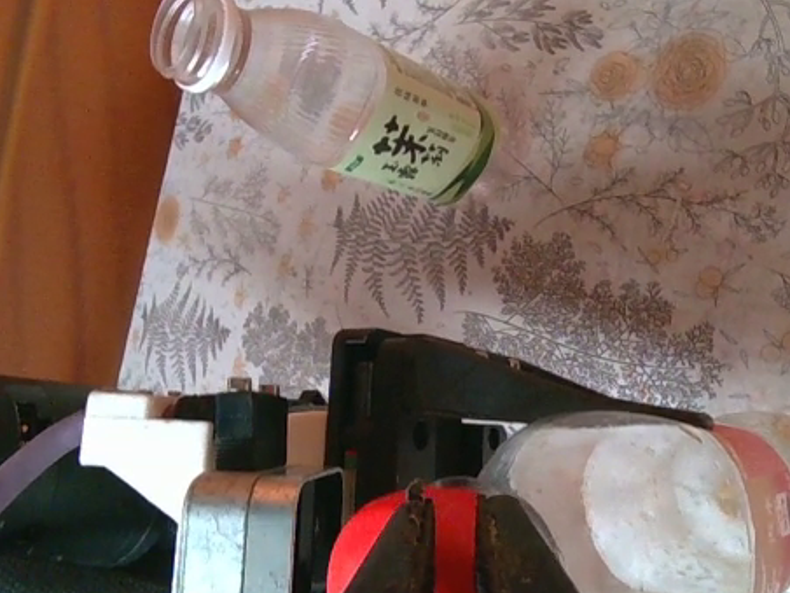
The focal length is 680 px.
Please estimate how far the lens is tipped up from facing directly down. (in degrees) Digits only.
45
